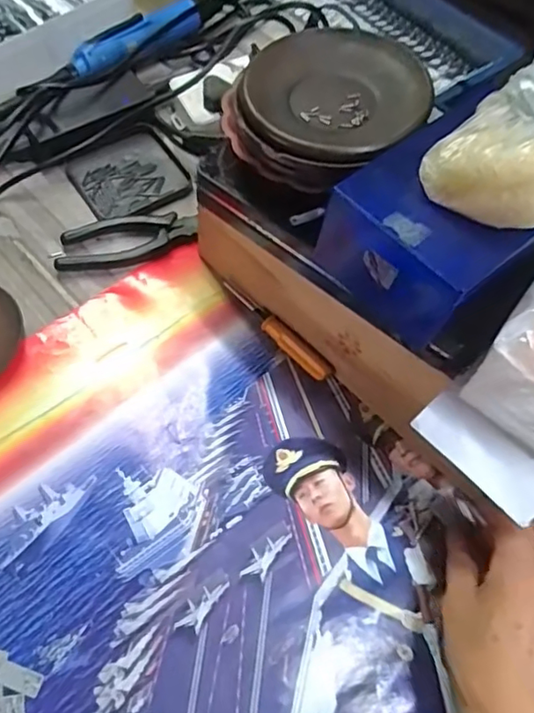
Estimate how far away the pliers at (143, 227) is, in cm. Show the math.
Opposite edges: (55, 257), (197, 232)
Real size across the line of sight ≈ 13.2 cm
Size in pixels = √((197 − 55)² + (257 − 232)²) = 144 px
Focal length ≈ 570 px
Depth = focal length × real size / size in pixels = 570 × 13.2 / 144 = 52.2 cm
